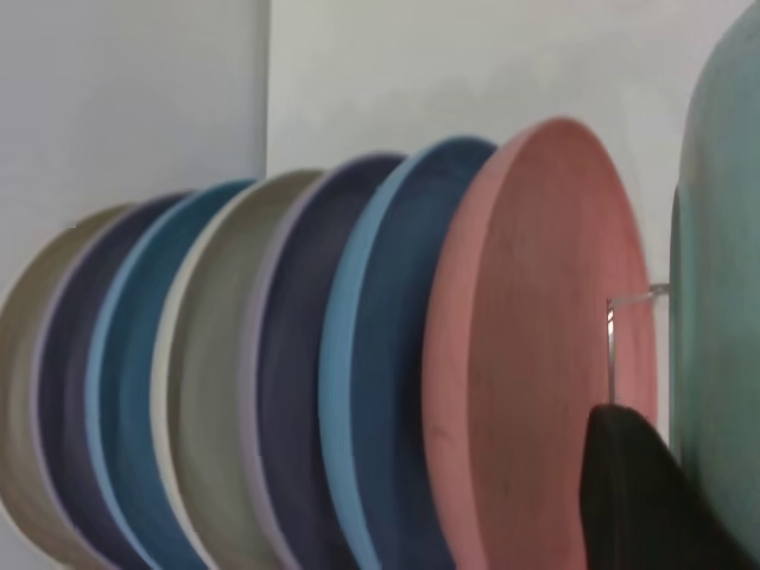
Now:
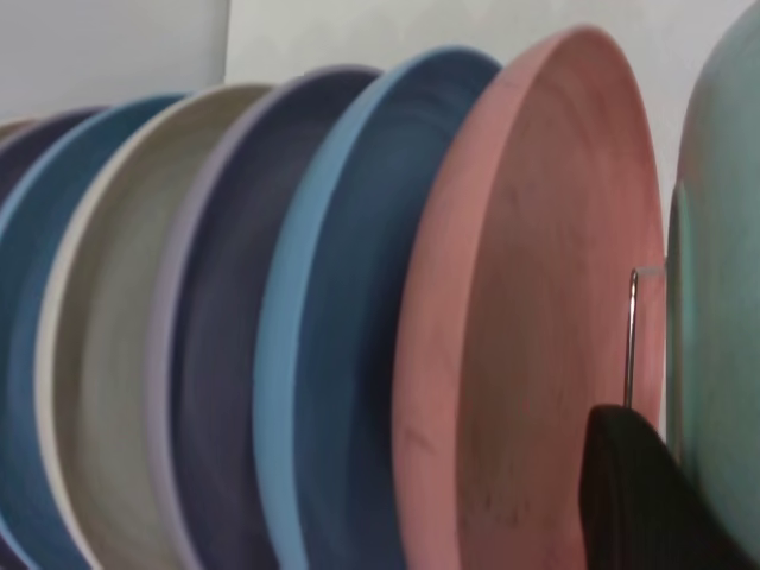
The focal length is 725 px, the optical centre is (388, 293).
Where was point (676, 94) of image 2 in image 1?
[657, 143]
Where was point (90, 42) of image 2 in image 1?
[153, 123]
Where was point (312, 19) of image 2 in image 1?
[343, 93]
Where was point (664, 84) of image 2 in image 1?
[647, 135]
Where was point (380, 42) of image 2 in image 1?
[402, 109]
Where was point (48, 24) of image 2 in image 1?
[117, 110]
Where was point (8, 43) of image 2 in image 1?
[86, 129]
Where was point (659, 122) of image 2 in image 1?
[645, 168]
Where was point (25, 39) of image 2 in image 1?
[99, 125]
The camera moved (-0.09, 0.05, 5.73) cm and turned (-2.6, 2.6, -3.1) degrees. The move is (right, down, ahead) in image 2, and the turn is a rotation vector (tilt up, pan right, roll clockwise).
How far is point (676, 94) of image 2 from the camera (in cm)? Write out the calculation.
Match in image 1: (657, 143)
Lens distortion: small
Corrected for the turn = (657, 143) rotated by (2.6, -2.6, 3.1) degrees = (631, 125)
Shift in x = 631 - 676 = -45 px
Pixels from centre = 631 - 388 = 243 px
Depth = (focal length × move right - pixels from centre × move ahead) / shift = (725 × (-0.09) - 243 × 5.73) / (-45) = (-65.25 - 1392.39) / (-45) = -1457.64 / (-45) = 32.4 cm
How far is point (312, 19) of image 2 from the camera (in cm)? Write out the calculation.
Match in image 1: (343, 93)
Lens distortion: small
Corrected for the turn = (343, 93) rotated by (2.6, -2.6, 3.1) degrees = (321, 53)
Shift in y = 53 - 19 = 34 px
Pixels from centre = 53 - 293 = -240 px
Depth = (focal length × move down - pixels from centre × move ahead) / shift = (725 × 0.05 - (-240) × 5.73) / 34 = (36.25 - (-1375.2)) / 34 = 1411.45 / 34 = 41.5 cm
